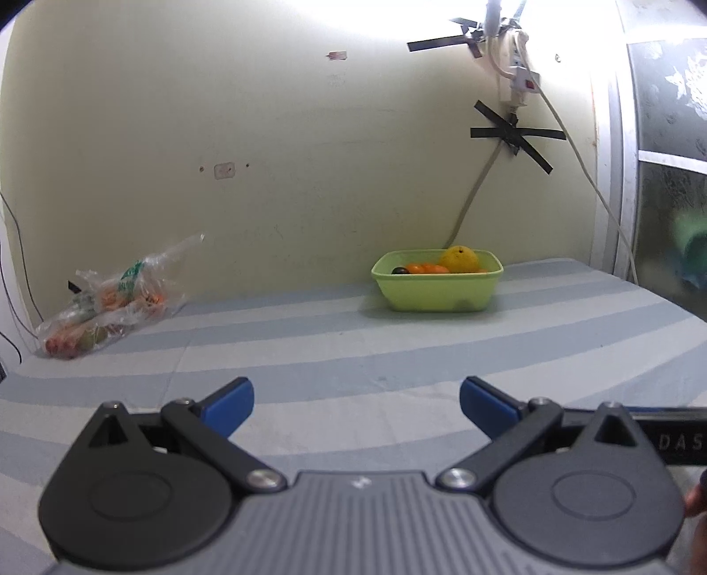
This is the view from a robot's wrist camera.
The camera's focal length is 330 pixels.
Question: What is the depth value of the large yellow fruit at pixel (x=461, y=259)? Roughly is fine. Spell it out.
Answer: four hundred seventy-three millimetres

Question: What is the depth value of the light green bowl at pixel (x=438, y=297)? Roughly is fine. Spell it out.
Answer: four hundred four millimetres

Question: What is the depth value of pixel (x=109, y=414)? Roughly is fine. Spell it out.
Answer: seventy-one millimetres

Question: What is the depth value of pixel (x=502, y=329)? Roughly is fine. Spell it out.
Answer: three hundred fifty-nine millimetres

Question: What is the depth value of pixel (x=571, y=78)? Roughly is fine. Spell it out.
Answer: four hundred sixty-five millimetres

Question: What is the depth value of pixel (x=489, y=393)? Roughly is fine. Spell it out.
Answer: one hundred nineteen millimetres

